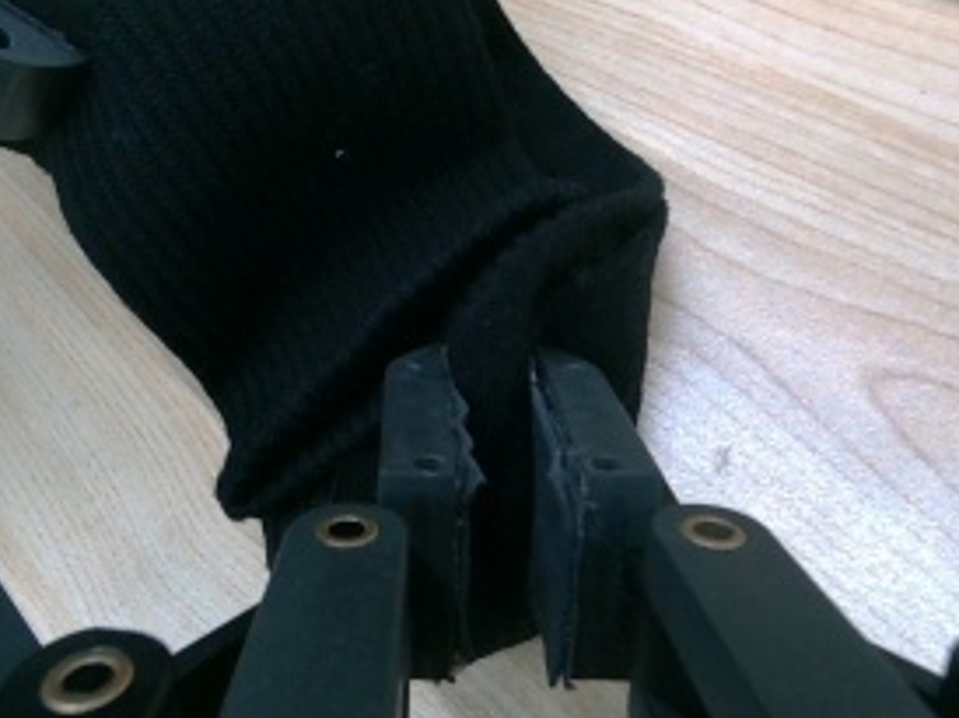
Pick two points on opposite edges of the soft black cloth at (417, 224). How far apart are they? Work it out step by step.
Actual span ≈ 7.4 cm
Endpoints: (181, 354), (595, 127)
Span in the image = sqrt((595 - 181)^2 + (354 - 127)^2) = 472 px
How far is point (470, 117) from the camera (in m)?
0.106
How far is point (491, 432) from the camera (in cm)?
8.9
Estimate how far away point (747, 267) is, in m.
0.134
